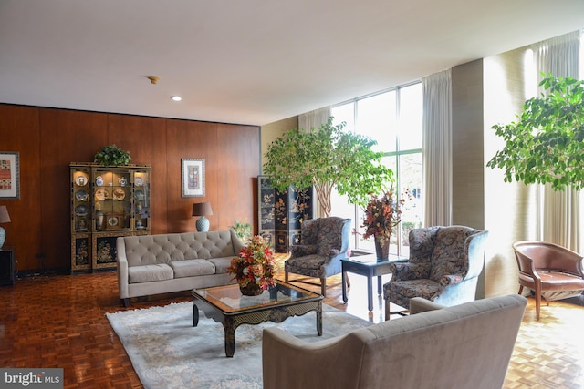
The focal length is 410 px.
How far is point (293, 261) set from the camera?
5719 millimetres

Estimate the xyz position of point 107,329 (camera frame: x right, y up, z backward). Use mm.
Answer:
(-1903, -1391, -4223)

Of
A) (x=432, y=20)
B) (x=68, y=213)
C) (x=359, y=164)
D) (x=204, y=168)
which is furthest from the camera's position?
(x=204, y=168)

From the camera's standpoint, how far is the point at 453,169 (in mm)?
5164

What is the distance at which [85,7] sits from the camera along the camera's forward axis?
340 centimetres

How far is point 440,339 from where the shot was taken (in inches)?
71.7

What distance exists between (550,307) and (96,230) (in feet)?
22.8

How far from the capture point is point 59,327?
4.29 metres

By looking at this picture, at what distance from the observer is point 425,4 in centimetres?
338

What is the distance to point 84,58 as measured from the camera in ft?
15.3

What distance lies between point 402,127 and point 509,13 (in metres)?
3.76

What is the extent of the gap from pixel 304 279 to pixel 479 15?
4471mm

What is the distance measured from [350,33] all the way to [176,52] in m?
1.90

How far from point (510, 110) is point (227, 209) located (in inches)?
230

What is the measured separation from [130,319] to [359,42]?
386 centimetres

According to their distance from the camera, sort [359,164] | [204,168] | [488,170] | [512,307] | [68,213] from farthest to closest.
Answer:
[204,168], [68,213], [359,164], [488,170], [512,307]

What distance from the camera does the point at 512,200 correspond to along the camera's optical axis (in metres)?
5.06

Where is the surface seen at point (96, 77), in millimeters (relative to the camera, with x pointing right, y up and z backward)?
(-2584, 1542, -5414)

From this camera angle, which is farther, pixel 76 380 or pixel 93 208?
pixel 93 208

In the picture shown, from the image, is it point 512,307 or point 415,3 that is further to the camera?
point 415,3

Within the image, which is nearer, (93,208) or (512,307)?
(512,307)

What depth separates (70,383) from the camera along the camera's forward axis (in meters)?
3.00

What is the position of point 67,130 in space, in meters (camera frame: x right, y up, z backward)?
(-4.01, 1.14, -7.35)
